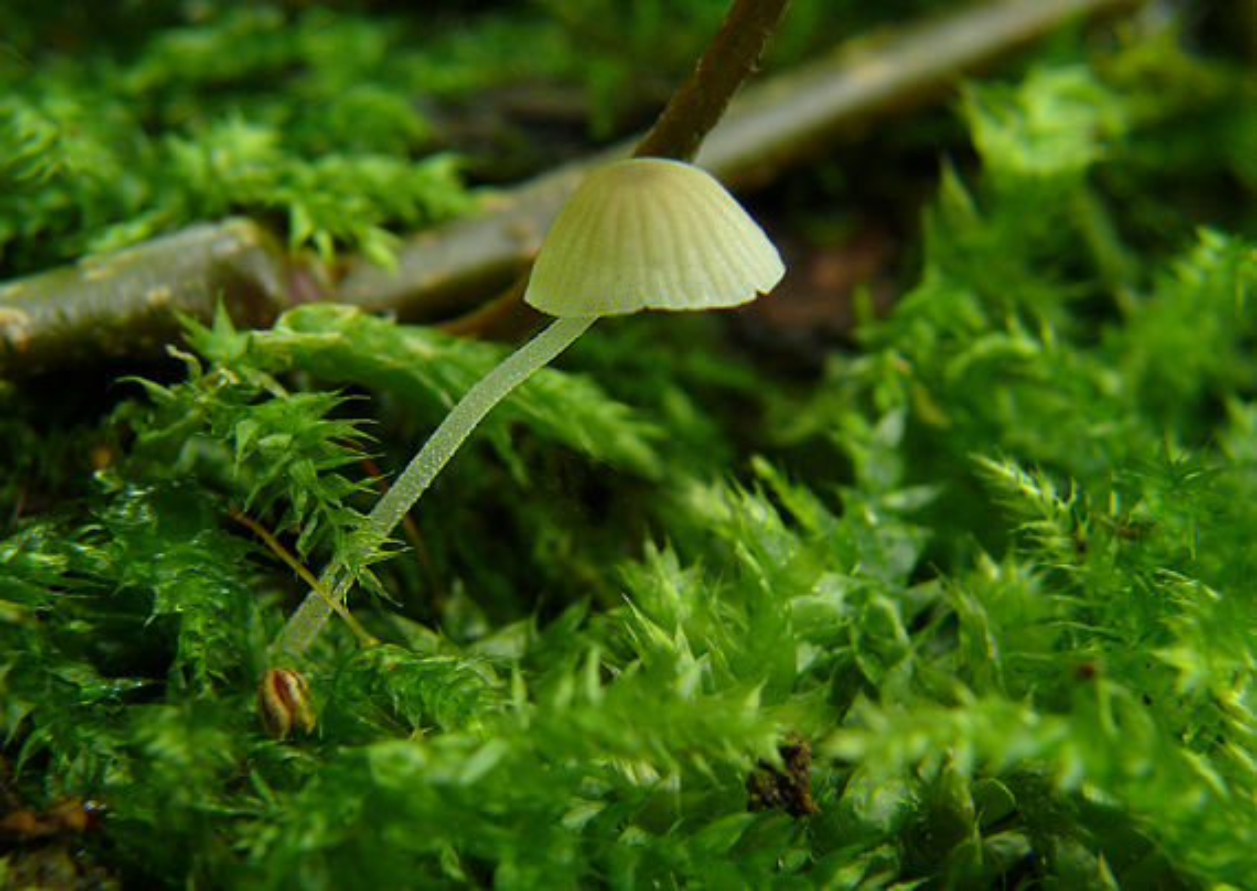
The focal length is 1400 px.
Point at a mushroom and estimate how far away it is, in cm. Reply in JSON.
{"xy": [578, 287], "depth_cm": 6.6}
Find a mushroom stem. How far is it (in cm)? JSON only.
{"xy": [428, 470], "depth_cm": 7.2}
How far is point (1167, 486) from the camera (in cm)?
7.7
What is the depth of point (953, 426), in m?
0.096
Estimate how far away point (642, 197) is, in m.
0.066
